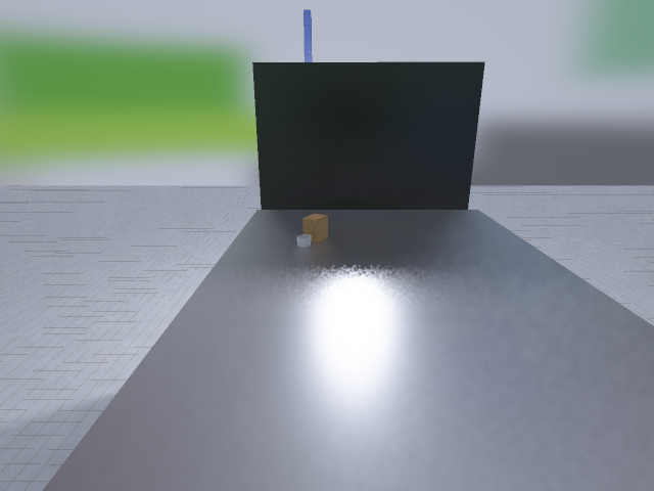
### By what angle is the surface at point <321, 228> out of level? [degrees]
90°.

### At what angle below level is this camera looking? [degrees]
19°.

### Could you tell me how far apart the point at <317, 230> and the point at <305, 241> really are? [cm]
4.8 cm.

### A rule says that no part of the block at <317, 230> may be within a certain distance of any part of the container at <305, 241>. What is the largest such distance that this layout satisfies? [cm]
0.9 cm.

